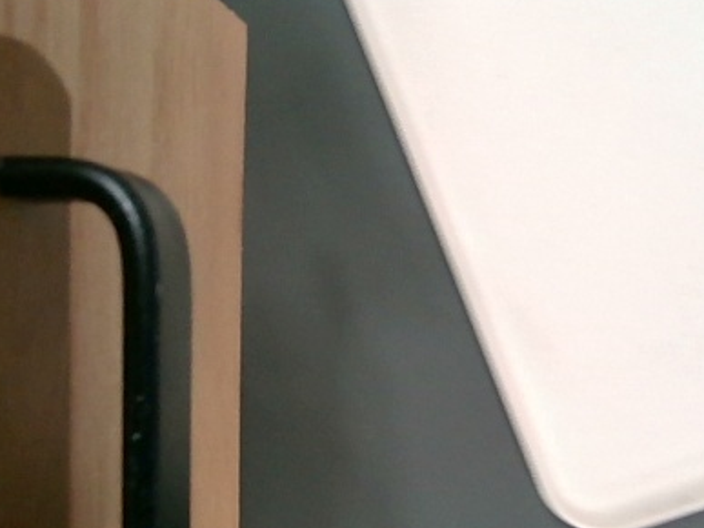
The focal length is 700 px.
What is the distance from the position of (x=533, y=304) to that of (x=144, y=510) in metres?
0.28

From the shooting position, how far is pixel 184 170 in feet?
0.65

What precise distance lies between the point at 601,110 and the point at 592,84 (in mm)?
14

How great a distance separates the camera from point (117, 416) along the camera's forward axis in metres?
0.17

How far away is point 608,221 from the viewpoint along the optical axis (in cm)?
35.1

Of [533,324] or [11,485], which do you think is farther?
[533,324]

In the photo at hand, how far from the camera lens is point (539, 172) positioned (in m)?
0.36

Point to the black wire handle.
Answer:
(153,432)

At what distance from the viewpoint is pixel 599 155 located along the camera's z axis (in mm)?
353

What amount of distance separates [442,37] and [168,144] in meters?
0.23

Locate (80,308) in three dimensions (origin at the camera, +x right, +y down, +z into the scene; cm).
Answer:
(-5.9, 1.0, 15.8)

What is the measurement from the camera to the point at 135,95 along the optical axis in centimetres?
18.1

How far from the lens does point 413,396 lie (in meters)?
0.38

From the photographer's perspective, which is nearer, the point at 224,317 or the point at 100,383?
the point at 100,383

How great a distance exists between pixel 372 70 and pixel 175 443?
0.30 meters

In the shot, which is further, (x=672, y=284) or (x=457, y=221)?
(x=457, y=221)

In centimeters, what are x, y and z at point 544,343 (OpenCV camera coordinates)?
(10.1, 4.2, 35.9)

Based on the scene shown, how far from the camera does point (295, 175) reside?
1.317 ft
